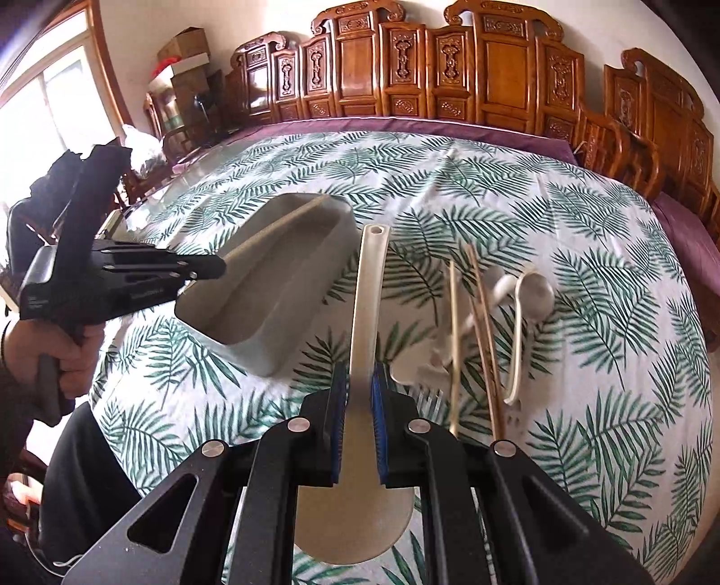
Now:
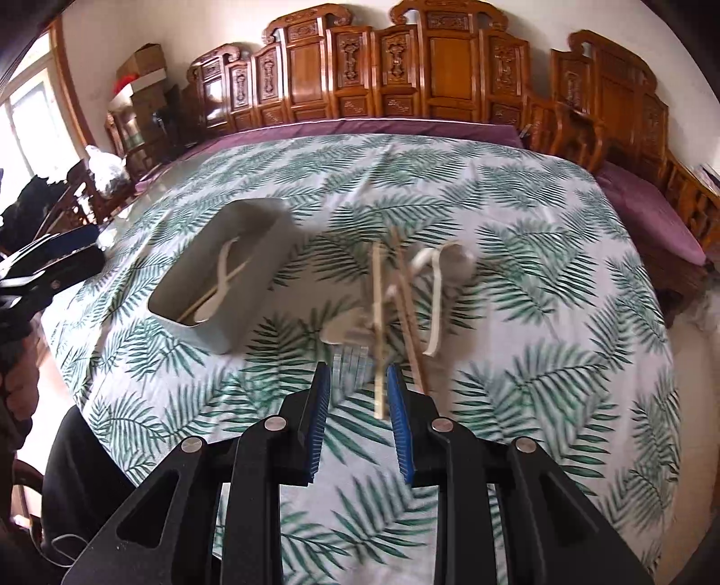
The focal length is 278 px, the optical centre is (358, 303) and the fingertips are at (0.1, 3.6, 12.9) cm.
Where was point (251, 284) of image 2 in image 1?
[302, 294]
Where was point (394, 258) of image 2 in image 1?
[469, 282]
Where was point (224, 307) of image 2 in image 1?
[268, 319]
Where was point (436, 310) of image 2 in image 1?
[517, 349]
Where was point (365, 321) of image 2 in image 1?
[441, 357]
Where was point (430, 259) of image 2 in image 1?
[512, 288]
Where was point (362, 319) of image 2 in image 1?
[436, 354]
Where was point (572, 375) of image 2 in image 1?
[633, 429]
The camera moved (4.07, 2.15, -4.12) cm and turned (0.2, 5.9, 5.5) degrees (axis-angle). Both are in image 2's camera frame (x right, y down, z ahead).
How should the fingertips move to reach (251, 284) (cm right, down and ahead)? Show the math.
Match in image 1: (302, 294)
Lens distortion: too large to triangulate
Depth ≈ 27.9 cm
Right of the camera ≈ -11.3 cm
Down from the camera ≈ -2.1 cm
From the fingertips = (right, down, depth) − fingertips = (-11.3, -2.1, 27.9) − (0.1, 3.6, 12.9) = (-11.4, -5.7, 15.0) cm
Would the fingertips close on that exact spot? no
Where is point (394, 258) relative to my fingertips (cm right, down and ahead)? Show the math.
Match in image 1: (469, 282)
Lens distortion: too large to triangulate
Depth ≈ 31.9 cm
Right of the camera ≈ 4.2 cm
Down from the camera ≈ -5.3 cm
From the fingertips = (right, down, depth) − fingertips = (4.2, -5.3, 31.9) − (0.1, 3.6, 12.9) = (4.1, -8.9, 19.0) cm
Would the fingertips close on that exact spot? no
